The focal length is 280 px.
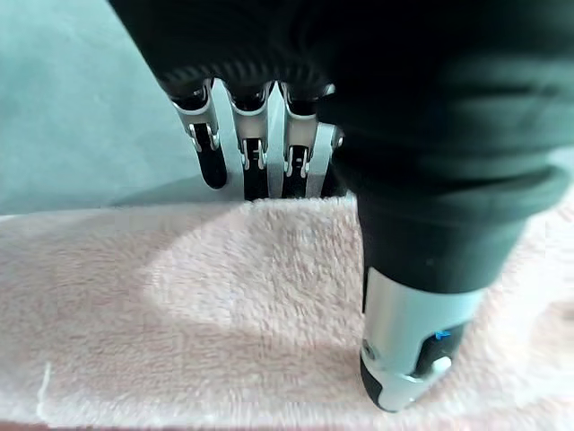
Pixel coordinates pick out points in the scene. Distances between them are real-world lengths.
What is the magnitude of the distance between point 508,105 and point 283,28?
0.041 metres

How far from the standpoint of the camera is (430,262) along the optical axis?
63mm

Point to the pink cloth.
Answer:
[180, 305]

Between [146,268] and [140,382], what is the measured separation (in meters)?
0.045

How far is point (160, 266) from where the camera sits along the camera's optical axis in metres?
0.123

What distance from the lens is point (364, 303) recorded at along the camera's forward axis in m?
0.093

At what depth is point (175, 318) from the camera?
0.366 feet

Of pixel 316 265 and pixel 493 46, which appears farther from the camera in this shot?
pixel 316 265

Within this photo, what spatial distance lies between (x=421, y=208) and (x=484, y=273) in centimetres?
2.5

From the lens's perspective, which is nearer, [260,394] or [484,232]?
[484,232]

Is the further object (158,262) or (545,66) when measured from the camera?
(158,262)

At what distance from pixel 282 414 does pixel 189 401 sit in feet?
0.115

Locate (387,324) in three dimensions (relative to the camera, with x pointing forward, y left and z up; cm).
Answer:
(8.4, -2.9, -2.8)

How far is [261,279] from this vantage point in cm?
11.3

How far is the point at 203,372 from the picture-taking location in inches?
4.10

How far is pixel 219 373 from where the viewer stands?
10.4cm

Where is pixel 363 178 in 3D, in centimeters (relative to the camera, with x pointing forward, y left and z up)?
(6.1, -1.5, 1.2)

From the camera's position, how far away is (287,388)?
10.1 centimetres
